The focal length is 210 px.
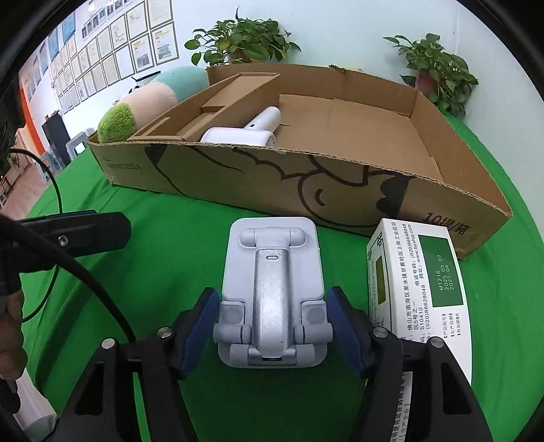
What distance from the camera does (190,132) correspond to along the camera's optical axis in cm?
14.9

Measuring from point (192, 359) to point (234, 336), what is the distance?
1.55 inches

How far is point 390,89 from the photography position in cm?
29.0

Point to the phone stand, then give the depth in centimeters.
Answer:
(272, 272), 12.5 centimeters

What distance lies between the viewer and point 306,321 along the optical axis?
4.45 inches

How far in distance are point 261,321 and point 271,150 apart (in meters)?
0.100

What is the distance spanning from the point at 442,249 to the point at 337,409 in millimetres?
126

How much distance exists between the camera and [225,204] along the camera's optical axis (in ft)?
0.611

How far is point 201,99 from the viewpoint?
9.33 inches

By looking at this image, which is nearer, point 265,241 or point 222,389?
point 222,389

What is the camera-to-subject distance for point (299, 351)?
0.101 metres

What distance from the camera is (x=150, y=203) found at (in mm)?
195

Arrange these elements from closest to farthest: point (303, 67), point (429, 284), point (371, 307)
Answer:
point (429, 284) → point (371, 307) → point (303, 67)

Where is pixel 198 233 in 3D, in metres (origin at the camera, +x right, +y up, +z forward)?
(-0.063, 0.002, 0.172)

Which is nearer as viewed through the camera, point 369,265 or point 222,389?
point 222,389

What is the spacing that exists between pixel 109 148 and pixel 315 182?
20.8 cm

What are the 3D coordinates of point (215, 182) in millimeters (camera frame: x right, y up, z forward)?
(-47, 43, 163)

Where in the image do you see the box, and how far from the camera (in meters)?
(306, 184), 0.137 meters

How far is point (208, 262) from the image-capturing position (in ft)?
0.508
